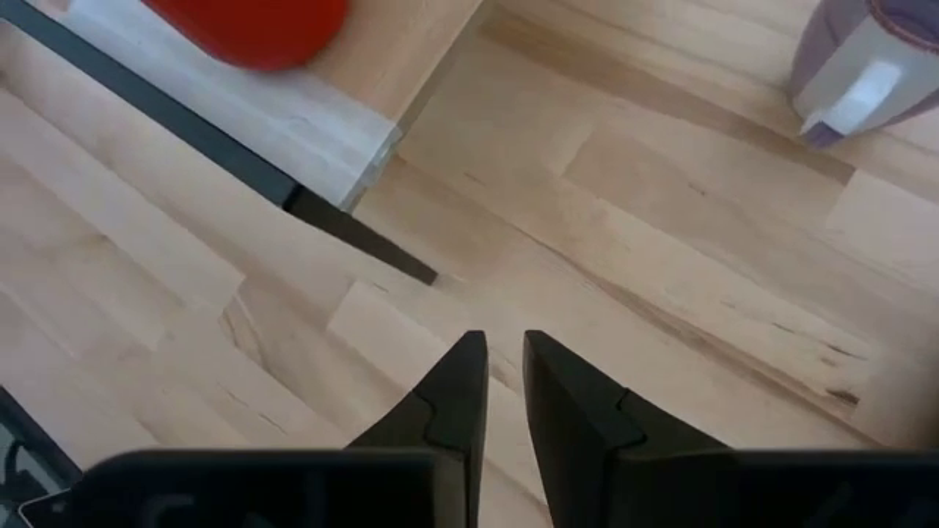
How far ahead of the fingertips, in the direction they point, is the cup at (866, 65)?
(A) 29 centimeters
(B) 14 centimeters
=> B
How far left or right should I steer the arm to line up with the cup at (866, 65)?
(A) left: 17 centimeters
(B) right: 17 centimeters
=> B
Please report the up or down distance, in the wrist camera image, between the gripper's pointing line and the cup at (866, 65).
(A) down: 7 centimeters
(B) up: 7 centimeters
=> B
